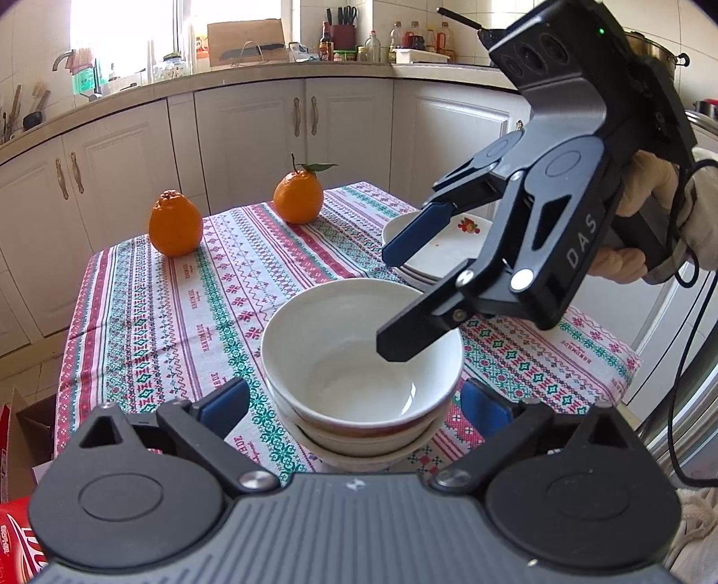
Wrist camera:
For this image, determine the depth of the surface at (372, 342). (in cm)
The surface at (372, 342) sits about 22.1 cm away.
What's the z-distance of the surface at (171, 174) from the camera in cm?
The camera is 90.7 cm from the surface at (171, 174).
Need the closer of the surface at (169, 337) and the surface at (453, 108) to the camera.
Closer: the surface at (169, 337)
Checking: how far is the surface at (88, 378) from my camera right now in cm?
24.5 cm or so.
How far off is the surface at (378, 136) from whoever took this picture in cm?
The depth is 122.0 cm.
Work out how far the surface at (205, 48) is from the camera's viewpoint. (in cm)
It's roughly 101.4 cm from the lens.
